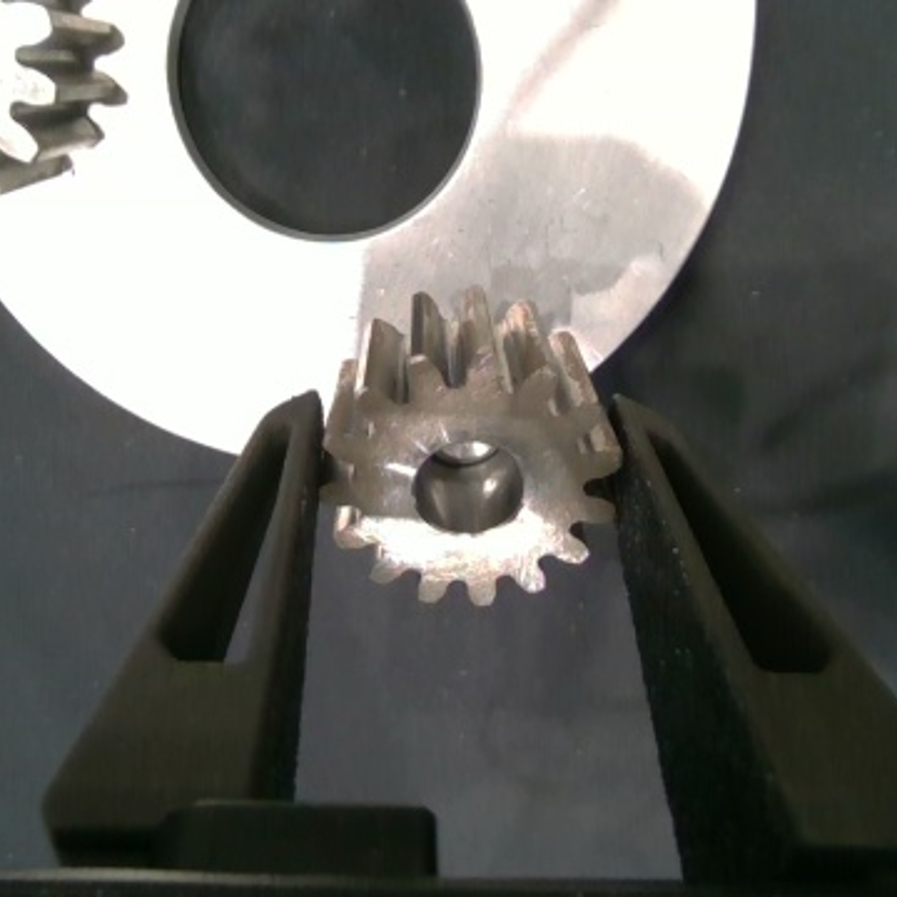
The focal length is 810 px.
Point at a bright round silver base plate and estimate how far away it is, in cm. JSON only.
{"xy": [198, 307], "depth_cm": 15.0}
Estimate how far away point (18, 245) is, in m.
0.144
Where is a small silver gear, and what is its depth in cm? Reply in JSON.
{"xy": [512, 464], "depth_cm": 11.5}
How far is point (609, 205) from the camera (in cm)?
14.6
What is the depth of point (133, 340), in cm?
15.2
